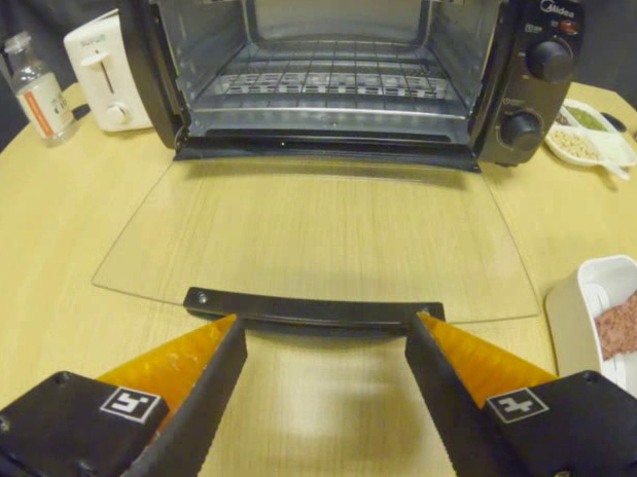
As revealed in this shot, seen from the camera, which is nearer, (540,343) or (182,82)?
(540,343)

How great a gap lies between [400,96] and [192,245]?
258 millimetres

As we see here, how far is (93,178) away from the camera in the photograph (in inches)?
11.73

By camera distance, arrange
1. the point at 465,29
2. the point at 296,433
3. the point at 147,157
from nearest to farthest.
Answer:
1. the point at 296,433
2. the point at 465,29
3. the point at 147,157

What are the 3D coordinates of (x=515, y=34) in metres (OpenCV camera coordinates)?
(0.138, -0.157, 0.155)

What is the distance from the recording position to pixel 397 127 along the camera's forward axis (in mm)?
277

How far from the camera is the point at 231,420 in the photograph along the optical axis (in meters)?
0.164

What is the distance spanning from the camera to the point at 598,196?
0.257 metres

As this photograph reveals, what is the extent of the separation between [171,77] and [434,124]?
0.781 feet

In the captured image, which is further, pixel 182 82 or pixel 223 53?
pixel 223 53

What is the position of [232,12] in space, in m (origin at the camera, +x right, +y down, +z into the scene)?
(-0.112, -0.311, 0.304)

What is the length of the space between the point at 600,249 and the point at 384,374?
23.2cm

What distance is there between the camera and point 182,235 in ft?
0.807

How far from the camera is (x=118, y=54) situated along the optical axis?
0.246m

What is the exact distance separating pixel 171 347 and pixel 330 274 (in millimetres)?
128

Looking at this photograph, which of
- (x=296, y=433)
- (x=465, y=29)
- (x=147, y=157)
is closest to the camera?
(x=296, y=433)

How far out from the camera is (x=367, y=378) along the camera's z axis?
181 mm

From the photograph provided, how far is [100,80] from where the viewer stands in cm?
26.9

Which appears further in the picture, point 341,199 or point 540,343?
point 341,199

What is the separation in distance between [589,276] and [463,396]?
18.7 centimetres

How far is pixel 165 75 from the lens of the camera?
219 mm

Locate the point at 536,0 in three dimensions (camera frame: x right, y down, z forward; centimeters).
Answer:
(14.9, -17.7, 12.5)

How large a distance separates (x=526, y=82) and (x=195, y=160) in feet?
0.981
